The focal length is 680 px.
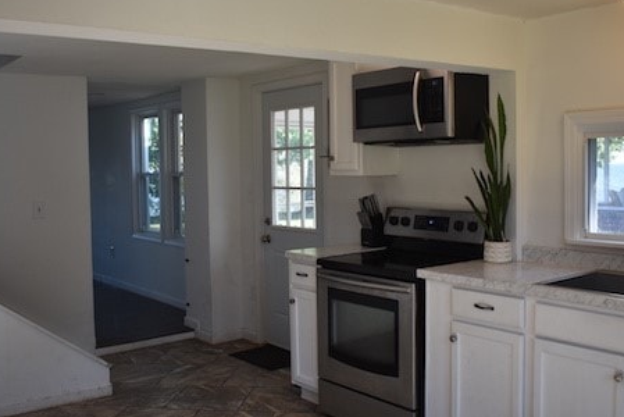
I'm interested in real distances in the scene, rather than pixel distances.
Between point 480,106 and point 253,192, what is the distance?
2.33 m

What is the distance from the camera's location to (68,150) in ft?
16.3

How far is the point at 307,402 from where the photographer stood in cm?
398

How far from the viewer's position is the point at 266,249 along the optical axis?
530cm

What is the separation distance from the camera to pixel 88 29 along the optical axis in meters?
2.15

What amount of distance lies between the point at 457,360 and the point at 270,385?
1.58 meters

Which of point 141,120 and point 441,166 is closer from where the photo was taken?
point 441,166

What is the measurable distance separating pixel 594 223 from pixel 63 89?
3.70 m

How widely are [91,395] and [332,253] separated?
172cm

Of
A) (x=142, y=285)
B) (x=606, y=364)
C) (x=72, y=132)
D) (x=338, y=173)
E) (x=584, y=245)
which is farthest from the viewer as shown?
(x=142, y=285)

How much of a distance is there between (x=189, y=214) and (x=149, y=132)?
186 centimetres

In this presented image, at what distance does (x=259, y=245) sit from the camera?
212 inches

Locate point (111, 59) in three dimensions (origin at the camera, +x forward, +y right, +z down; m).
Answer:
(4.27, -1.25, -0.94)

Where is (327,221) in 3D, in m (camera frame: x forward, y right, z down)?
(4.70, 0.11, 0.09)

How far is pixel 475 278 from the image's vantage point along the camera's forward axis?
2.99m

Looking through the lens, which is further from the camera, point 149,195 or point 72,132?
point 149,195

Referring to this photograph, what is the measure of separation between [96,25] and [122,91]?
4225 millimetres

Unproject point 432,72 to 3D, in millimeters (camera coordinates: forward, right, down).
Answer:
(3386, 603, -675)

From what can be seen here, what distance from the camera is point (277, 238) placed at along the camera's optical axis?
5.17m

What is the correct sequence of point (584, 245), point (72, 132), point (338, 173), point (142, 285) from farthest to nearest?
point (142, 285) > point (72, 132) > point (338, 173) > point (584, 245)

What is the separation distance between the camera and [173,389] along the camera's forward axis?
427 cm

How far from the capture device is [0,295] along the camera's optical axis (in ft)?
15.7
